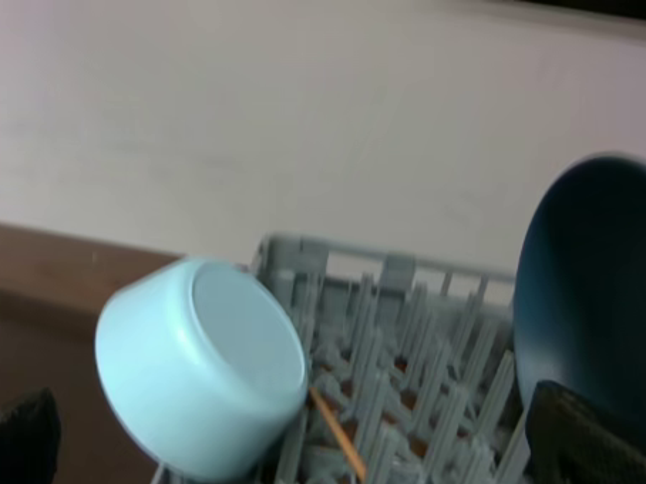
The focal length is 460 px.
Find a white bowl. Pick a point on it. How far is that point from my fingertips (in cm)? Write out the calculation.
Where the fingertips would meet: pixel (292, 423), depth ≈ 9.5 cm
White bowl: pixel (201, 360), depth ≈ 19.8 cm
Forward = object depth - fingertip depth = 19.8 - 9.5 = 10.3 cm
Right of the fingertips ≈ -3.9 cm
Down from the fingertips ≈ 1.1 cm
Distance = √(forward² + right² + down²) = √(10.3² + (-3.9)² + 1.1²) = 11.1 cm
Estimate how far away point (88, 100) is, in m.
0.582
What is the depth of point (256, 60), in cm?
54.7
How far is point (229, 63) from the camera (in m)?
0.551
